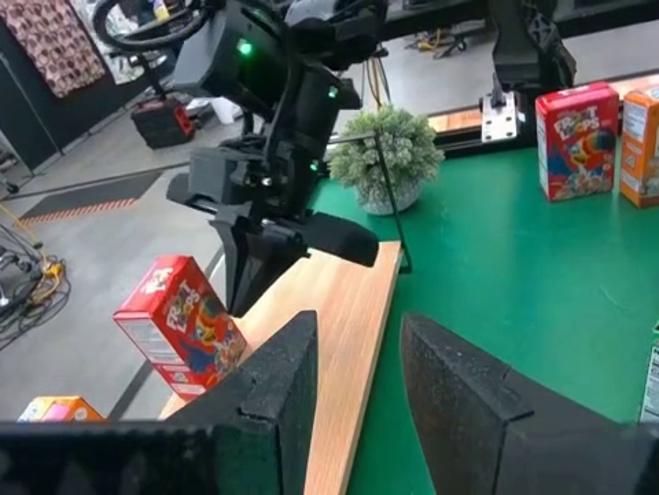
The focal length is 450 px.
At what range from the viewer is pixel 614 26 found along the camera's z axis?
0.902 m

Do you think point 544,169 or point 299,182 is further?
point 544,169

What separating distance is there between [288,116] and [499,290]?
0.285m

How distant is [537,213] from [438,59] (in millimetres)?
3629

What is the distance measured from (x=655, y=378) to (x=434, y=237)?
1.047ft

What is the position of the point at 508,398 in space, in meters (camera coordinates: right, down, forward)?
(0.026, 0.022, 0.065)

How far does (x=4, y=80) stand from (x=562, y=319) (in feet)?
18.532

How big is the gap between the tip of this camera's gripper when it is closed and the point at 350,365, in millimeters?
297

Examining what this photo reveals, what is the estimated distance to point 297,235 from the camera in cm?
34.0

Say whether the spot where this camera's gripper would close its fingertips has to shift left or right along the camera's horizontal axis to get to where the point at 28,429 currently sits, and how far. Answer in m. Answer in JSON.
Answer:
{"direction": "left", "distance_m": 0.032}

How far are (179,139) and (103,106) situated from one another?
2187 mm

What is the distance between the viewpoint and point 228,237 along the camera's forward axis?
35.4 cm

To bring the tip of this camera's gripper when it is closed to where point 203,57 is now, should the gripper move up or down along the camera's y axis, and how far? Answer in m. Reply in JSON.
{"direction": "up", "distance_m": 0.146}

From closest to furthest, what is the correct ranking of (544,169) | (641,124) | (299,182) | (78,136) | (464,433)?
(464,433), (299,182), (641,124), (544,169), (78,136)

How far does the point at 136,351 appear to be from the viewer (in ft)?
6.362

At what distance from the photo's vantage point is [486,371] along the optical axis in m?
0.073

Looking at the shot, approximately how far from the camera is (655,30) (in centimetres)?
304.3

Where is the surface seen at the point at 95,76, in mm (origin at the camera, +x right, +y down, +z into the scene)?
(-2881, -2102, 5384)

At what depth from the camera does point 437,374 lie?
0.080 metres

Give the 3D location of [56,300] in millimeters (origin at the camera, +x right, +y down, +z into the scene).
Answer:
(-1589, 308, 2535)

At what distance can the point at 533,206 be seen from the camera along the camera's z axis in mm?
557

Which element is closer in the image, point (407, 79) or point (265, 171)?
point (265, 171)

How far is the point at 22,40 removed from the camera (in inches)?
181.56

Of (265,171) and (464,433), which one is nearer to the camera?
(464,433)

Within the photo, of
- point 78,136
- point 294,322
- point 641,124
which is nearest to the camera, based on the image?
point 294,322

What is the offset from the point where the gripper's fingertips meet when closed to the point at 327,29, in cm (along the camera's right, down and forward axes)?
(-0.9, -17.9, 21.5)

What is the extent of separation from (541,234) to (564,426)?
0.506m
